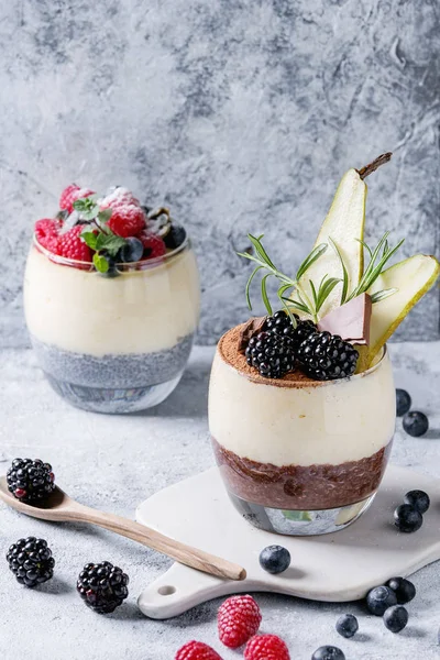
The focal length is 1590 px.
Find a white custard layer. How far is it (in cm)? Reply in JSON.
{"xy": [301, 416], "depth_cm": 69.8}
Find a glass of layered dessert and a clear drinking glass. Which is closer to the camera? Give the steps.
Glass of layered dessert: pixel (110, 300), depth ~ 82.7 cm
Clear drinking glass: pixel (301, 443), depth ~ 70.1 cm
Comparison: 70.1 < 82.7
Closer: clear drinking glass
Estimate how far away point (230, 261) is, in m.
0.93
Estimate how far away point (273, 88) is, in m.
0.88
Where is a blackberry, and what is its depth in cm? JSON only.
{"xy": [327, 356], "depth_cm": 68.6}
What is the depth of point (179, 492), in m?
0.77
